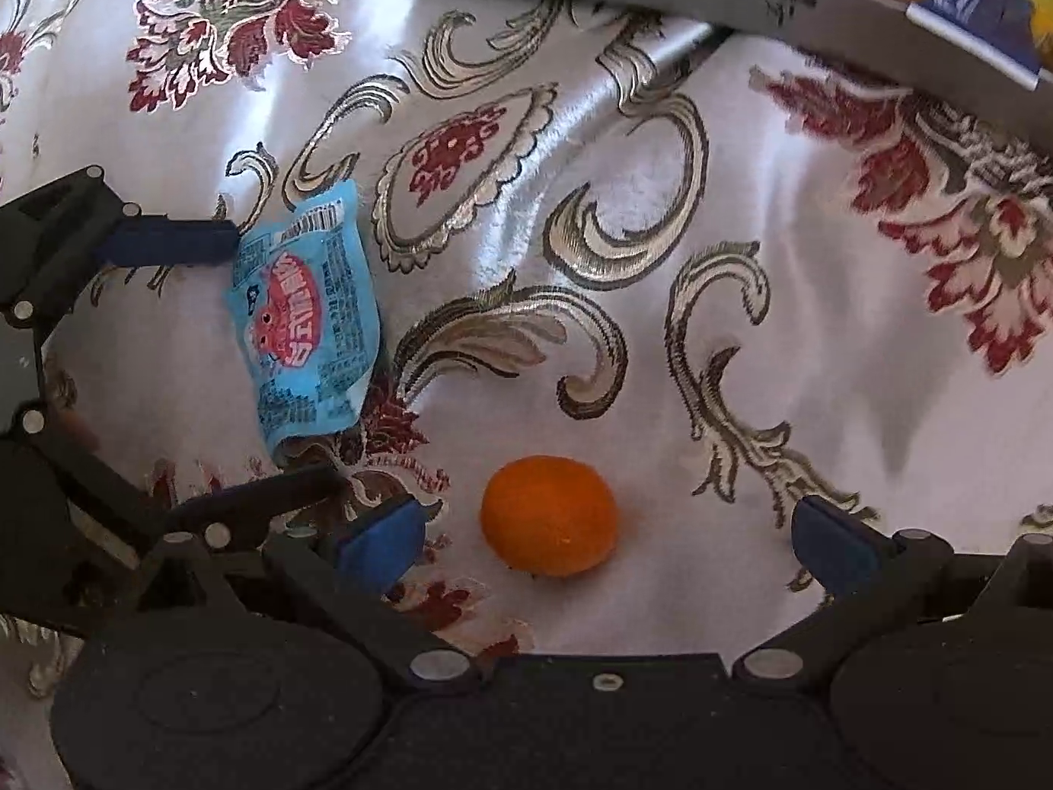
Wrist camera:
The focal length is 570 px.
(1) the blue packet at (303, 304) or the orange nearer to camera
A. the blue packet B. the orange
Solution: B. the orange
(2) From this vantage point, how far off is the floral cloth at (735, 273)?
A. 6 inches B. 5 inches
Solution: A. 6 inches
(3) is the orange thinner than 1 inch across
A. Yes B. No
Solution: B. No
